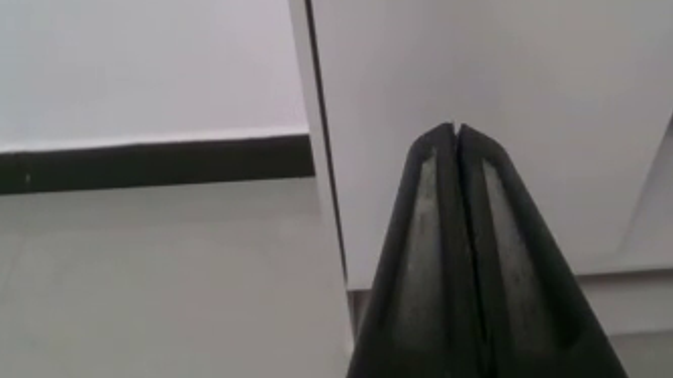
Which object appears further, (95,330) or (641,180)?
(95,330)

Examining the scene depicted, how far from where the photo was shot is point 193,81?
25.15 inches

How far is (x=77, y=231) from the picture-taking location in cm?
71.0

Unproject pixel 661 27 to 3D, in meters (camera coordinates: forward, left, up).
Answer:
(0.330, -0.171, 0.086)

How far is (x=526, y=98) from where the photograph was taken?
36.6 centimetres

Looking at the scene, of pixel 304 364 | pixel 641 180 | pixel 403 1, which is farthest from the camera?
pixel 304 364

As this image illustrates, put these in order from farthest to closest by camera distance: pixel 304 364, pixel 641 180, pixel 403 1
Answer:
pixel 304 364, pixel 641 180, pixel 403 1

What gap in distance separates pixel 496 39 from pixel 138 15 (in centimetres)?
36.8

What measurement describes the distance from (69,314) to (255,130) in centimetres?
25.1

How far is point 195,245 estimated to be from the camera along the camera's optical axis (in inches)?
27.10

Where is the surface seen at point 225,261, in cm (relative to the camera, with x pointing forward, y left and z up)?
(67.5, 11.1, -7.2)

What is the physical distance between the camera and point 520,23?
0.33 metres

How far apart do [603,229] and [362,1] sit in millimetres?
265

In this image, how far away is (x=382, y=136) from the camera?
386mm

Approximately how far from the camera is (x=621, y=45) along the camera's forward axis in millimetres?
339

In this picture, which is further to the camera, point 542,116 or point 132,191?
point 132,191

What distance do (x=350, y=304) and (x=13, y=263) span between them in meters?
0.37

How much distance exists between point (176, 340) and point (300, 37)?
1.295ft

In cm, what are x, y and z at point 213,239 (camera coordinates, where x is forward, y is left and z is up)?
(69.1, 12.5, -5.1)

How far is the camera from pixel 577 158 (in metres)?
0.41

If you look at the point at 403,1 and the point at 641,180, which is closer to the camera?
the point at 403,1

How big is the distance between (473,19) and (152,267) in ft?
1.52

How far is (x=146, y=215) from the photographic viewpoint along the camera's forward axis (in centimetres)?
71.3
